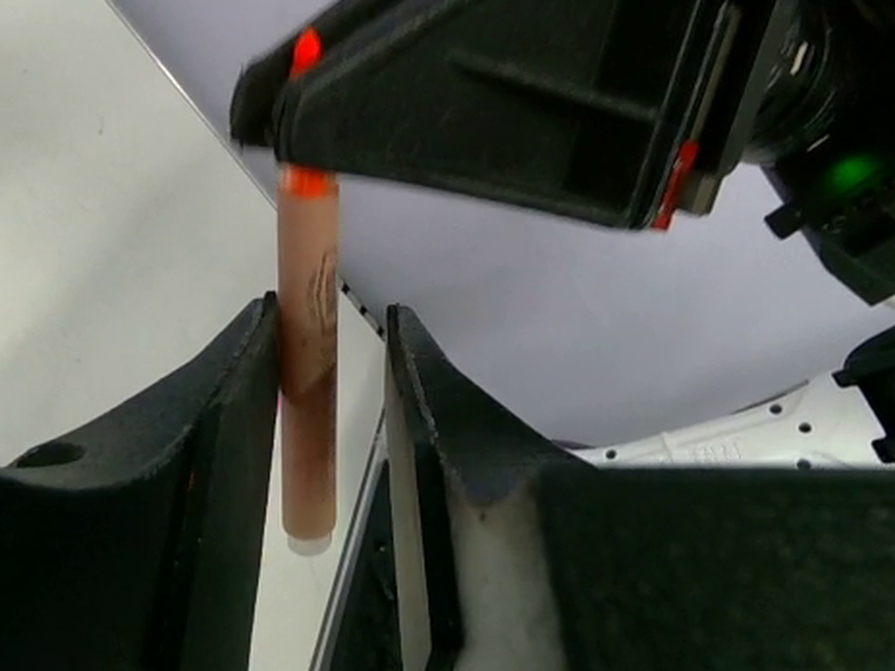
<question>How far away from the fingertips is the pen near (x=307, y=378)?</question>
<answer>Estimated at 0.020 meters.</answer>
